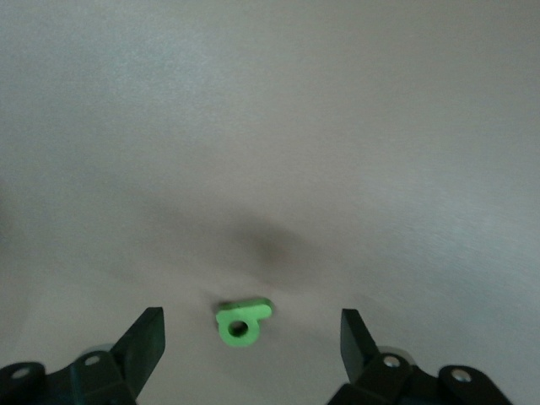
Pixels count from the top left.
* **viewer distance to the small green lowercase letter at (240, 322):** 19.8 cm
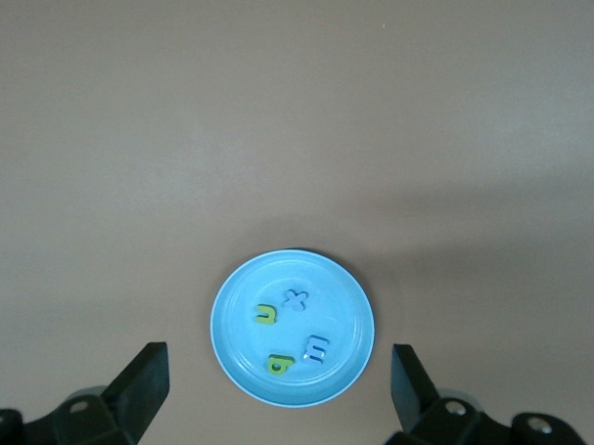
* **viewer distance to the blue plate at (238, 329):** 48.4 cm
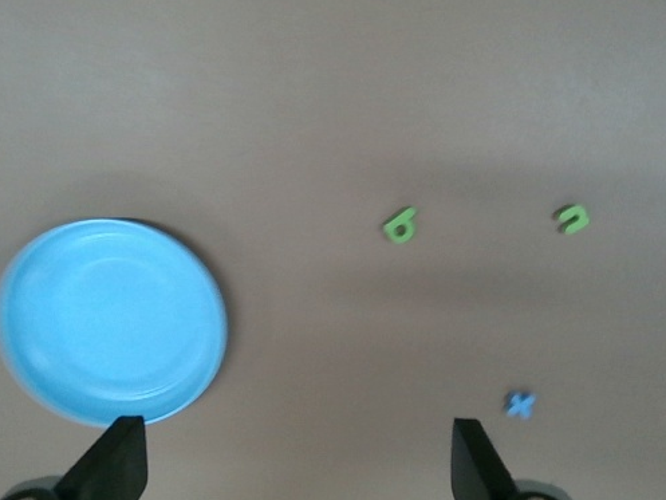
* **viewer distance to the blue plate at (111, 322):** 48.6 cm
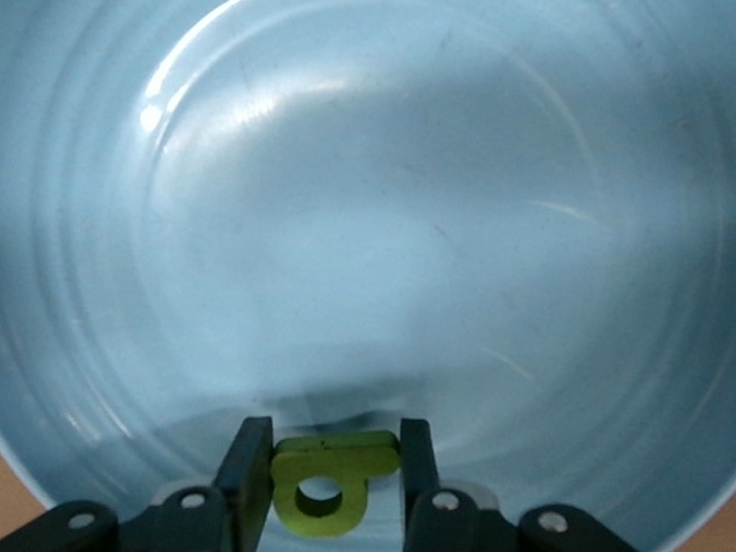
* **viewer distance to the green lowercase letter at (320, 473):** 15.4 cm
